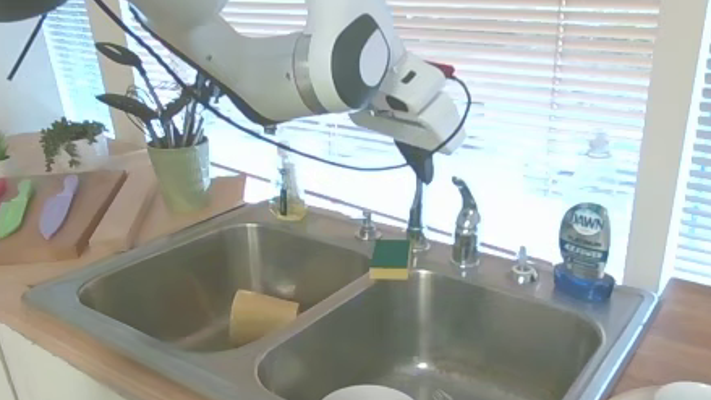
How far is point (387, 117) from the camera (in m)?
0.842
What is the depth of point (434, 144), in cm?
80.3
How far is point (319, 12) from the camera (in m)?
0.670
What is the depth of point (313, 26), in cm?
66.9
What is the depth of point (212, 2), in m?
0.507
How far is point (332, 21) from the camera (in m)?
0.664
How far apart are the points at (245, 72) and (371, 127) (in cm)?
23.9
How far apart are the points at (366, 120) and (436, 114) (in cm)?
15.2
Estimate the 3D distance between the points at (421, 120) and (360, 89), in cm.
11.5
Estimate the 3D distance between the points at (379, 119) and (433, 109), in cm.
11.2
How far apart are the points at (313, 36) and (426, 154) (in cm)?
27.7
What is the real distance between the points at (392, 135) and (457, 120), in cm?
11.3
